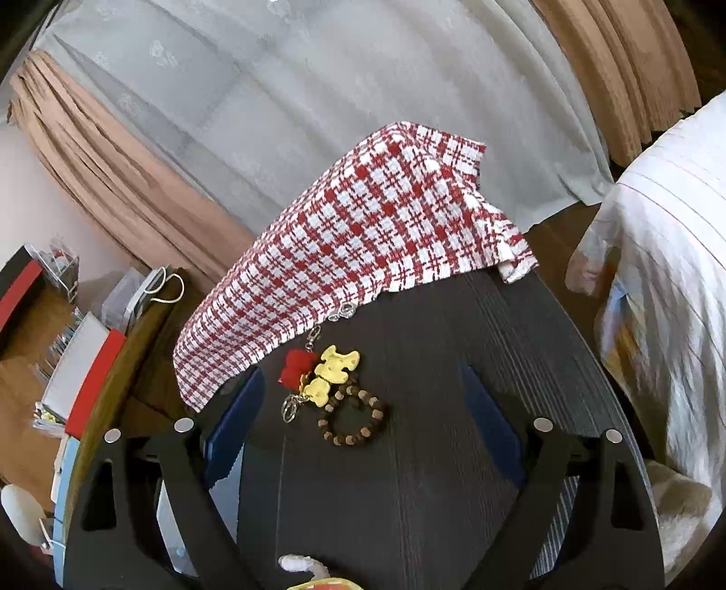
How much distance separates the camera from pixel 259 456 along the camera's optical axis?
274 mm

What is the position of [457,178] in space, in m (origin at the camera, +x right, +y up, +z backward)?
(0.082, 0.101, -0.223)

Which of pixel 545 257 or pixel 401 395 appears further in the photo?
pixel 545 257

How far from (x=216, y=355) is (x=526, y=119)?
1000mm

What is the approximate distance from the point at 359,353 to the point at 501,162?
77.6 centimetres

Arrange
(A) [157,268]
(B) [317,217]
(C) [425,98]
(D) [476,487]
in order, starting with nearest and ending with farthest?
1. (D) [476,487]
2. (B) [317,217]
3. (C) [425,98]
4. (A) [157,268]

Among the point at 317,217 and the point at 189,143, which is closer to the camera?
the point at 317,217

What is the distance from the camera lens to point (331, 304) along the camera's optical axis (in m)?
0.37

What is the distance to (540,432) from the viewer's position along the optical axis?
0.207 feet

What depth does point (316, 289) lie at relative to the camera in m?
0.36

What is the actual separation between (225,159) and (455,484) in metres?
0.91

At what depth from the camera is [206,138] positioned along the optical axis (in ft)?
2.15

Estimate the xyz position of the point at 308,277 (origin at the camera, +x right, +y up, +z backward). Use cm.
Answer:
(-7.0, 1.9, -34.3)

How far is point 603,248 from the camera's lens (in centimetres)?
25.8

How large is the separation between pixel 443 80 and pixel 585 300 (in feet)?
2.13

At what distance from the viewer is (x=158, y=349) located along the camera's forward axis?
0.53m

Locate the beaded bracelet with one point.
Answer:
[353,420]

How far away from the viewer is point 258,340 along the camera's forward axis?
1.392ft
